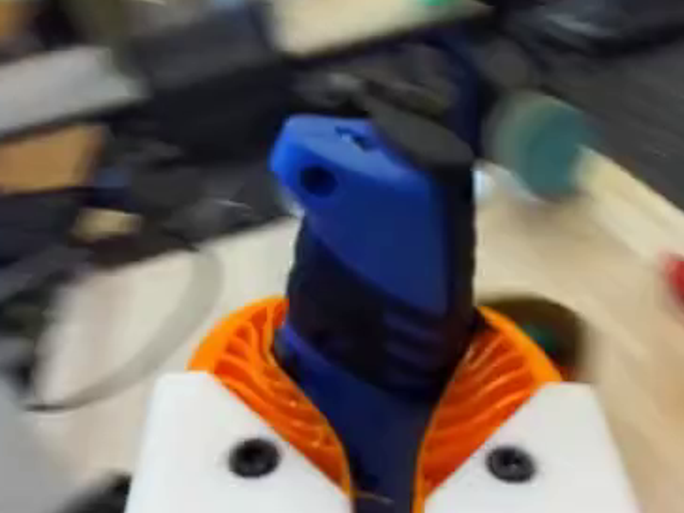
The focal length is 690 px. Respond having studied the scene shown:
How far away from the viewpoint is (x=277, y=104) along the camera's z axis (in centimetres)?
217.3

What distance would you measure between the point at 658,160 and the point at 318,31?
4.802 ft

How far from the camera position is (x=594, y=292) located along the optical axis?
719mm

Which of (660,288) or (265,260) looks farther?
(265,260)

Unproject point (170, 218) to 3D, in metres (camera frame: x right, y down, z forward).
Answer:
(-0.296, -0.065, 1.205)

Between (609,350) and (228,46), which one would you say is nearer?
(609,350)

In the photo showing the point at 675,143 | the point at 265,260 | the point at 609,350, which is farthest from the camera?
the point at 675,143

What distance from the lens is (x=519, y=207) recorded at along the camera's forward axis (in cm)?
89.9

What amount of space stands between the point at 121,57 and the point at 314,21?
70.8 centimetres

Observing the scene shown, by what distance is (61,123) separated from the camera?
85.47 inches

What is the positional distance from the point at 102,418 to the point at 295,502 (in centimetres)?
67.0

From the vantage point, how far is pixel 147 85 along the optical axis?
6.776ft

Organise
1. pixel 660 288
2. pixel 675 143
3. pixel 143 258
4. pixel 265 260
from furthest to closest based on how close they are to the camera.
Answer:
pixel 675 143, pixel 143 258, pixel 265 260, pixel 660 288

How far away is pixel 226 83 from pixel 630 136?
184.3 cm

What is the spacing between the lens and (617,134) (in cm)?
303.6

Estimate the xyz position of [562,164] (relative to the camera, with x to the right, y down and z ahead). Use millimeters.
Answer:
(284, -118, 875)

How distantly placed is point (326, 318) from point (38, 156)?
6.066ft

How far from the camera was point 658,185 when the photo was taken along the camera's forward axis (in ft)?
8.483

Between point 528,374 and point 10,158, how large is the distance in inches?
76.42

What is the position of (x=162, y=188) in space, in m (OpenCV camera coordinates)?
(-0.336, -0.127, 1.312)

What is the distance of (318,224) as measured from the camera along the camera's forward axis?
0.482ft

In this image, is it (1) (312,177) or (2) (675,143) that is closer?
(1) (312,177)

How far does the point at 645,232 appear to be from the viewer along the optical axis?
2.601 feet
